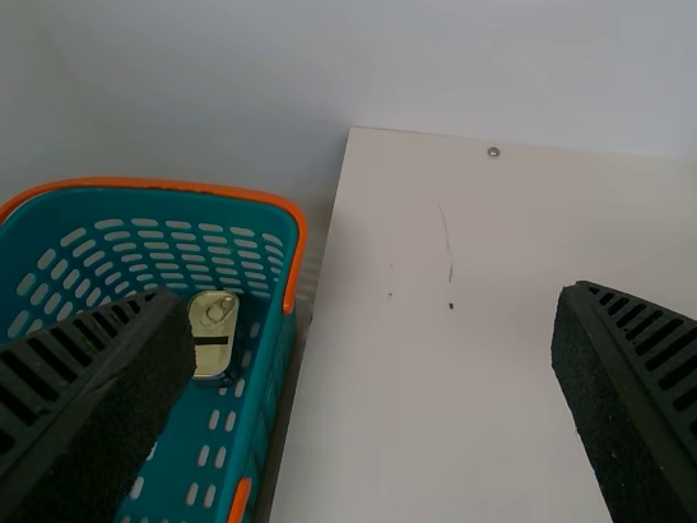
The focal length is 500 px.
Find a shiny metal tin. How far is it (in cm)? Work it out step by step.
Location: (213, 322)
Endpoints: (214, 291), (214, 378)
Size in the image = 378 - 291 = 87 px
Physical size ≈ 9.9 cm
Distance from the camera = focal length * physical size / size in the image = 500 * 9.9 / 87 = 56.9 cm
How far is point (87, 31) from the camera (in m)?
0.52
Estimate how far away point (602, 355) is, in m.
0.09
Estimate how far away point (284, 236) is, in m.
0.47
